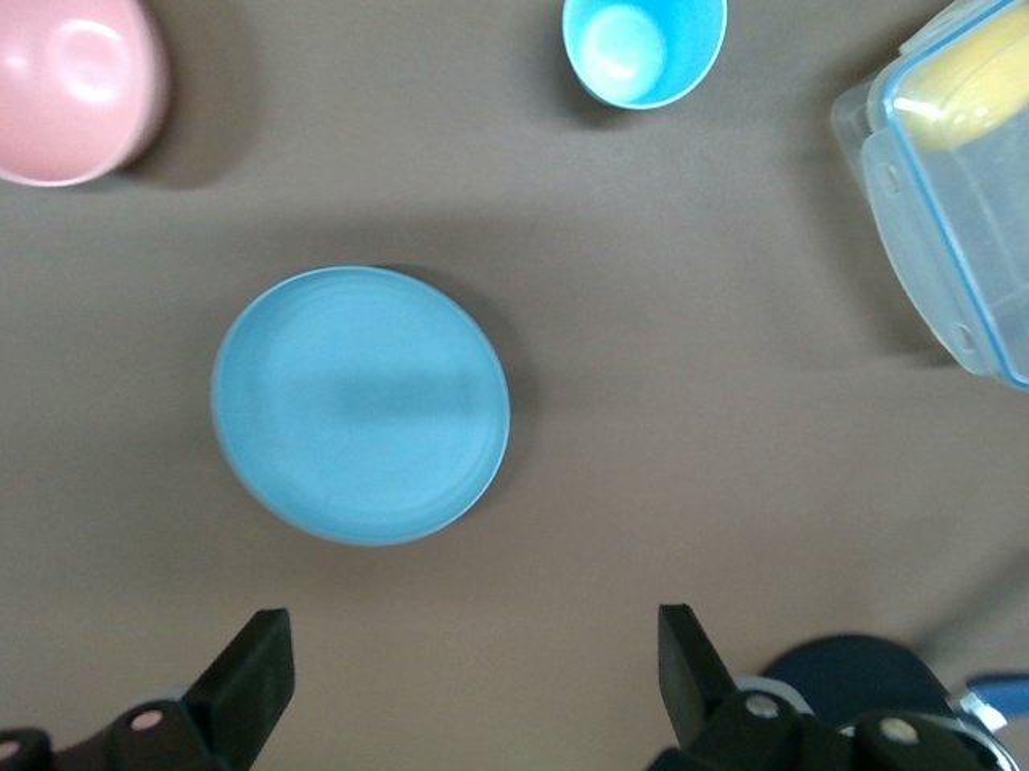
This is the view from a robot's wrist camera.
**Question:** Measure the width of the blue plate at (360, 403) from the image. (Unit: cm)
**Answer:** 20.6

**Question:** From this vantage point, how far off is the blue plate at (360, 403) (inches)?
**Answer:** 17.3

